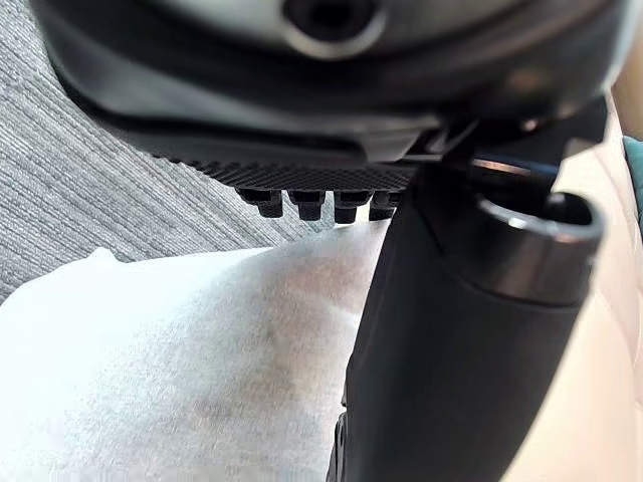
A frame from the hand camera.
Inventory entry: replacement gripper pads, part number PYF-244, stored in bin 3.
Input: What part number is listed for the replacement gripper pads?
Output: The part number listed is PYF-244.
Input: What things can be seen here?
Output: Black gripper parts, white material, a grey textured surface, a cream-coloured surface, a bit of teal.
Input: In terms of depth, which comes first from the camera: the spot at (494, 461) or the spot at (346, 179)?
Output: The spot at (494, 461)
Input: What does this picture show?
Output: A close-up of black gripper parts over a soft-looking white piece of material, with a grey textured surface behind it.
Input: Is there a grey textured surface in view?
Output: Yes, there is.
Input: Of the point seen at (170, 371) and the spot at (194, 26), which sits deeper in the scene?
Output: The point seen at (170, 371)
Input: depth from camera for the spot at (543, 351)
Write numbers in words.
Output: Forty-nine millimetres
